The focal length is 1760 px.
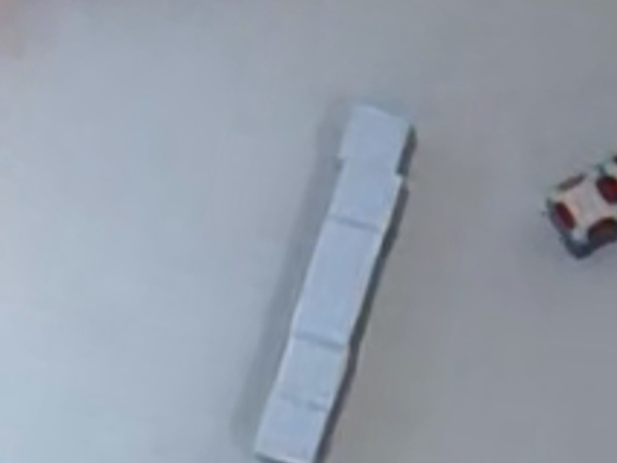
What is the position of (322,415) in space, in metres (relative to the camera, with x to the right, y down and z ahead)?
(0.005, 0.059, 0.567)

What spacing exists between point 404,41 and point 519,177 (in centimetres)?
6.4

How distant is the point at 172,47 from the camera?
625 millimetres

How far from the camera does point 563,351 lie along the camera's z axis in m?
0.575

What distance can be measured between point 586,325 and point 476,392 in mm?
44

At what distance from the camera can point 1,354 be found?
61.3 cm

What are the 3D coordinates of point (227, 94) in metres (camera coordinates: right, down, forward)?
(-0.028, -0.048, 0.621)

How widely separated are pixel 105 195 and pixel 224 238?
0.045 meters

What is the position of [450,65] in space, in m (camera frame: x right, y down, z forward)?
(0.049, -0.058, 0.614)

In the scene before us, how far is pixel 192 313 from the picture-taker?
1.985 ft

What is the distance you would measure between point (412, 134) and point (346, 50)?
0.042m

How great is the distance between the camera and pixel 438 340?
576 millimetres

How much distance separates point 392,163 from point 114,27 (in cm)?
11.6

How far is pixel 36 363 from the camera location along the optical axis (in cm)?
61.0

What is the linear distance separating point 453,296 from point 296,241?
59mm

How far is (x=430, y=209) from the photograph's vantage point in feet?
1.938

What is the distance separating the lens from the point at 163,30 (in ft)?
2.060

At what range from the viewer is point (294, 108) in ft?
2.016
